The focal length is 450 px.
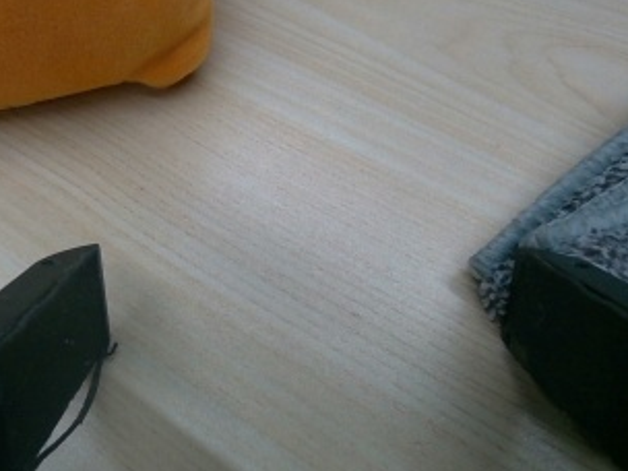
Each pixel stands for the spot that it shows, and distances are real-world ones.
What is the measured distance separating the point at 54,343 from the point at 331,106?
0.098 meters

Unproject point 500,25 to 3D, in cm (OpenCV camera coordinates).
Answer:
(6.1, -6.9, 15.5)

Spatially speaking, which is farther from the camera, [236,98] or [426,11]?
[426,11]

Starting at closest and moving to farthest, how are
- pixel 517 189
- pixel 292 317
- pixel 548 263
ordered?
pixel 548 263
pixel 292 317
pixel 517 189

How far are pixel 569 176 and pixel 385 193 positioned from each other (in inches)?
1.62

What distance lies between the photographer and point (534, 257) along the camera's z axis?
0.273 ft

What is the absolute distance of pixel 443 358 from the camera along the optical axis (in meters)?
0.100

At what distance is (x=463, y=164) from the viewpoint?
0.414ft

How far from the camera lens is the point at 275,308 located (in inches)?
3.99

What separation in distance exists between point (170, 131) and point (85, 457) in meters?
0.083

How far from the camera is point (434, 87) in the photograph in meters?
0.139

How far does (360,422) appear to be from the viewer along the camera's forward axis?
0.302ft

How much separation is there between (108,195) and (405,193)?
0.077 meters

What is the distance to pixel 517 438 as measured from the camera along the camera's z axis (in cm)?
9.4

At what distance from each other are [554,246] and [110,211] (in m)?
0.100

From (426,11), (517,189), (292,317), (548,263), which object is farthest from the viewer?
(426,11)

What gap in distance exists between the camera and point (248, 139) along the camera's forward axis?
123 mm

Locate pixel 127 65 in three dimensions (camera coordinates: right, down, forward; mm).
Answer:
(-49, -45, 113)

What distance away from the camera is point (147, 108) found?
12.5 cm

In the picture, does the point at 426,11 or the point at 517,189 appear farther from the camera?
the point at 426,11

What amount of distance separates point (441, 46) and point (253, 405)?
0.123 metres

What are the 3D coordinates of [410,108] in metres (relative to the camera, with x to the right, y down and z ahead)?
(0.027, -0.037, 0.134)

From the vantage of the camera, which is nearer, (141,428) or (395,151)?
(141,428)
